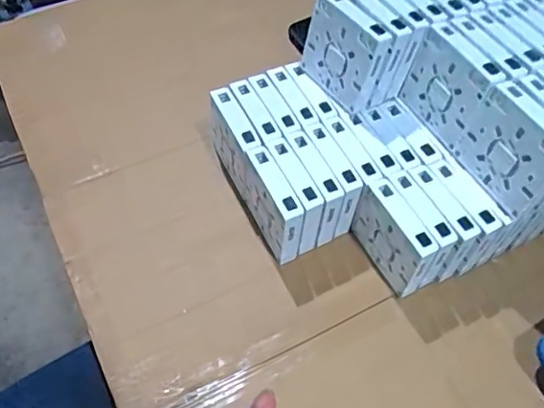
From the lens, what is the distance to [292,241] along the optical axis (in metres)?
0.519

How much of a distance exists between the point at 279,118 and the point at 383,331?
0.762ft

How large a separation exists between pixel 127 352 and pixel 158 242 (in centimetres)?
12.5

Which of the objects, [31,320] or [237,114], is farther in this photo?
[31,320]

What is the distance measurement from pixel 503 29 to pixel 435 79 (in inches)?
2.88

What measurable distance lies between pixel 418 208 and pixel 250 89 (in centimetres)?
21.4

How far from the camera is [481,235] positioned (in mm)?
482

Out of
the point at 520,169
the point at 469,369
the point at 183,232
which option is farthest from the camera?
the point at 183,232

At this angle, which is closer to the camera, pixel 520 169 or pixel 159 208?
pixel 520 169

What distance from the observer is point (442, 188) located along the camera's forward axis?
0.505 metres

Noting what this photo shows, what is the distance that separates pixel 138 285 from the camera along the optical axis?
53.7cm

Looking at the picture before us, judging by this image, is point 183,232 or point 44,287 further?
point 44,287

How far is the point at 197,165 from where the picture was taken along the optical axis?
2.069ft

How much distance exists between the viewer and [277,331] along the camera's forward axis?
0.508 metres

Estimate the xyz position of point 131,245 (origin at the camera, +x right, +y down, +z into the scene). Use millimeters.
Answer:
(-146, 43, 566)

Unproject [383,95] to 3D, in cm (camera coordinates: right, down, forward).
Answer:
(11.3, -11.0, 55.0)

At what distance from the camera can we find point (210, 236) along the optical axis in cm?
58.0

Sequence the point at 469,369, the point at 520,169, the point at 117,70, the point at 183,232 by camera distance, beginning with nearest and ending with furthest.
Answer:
1. the point at 520,169
2. the point at 469,369
3. the point at 183,232
4. the point at 117,70

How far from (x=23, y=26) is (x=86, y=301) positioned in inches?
17.02

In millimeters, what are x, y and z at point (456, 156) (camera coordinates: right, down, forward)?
(176, -45, 519)

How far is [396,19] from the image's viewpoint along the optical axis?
501 mm

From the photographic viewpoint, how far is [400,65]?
525mm
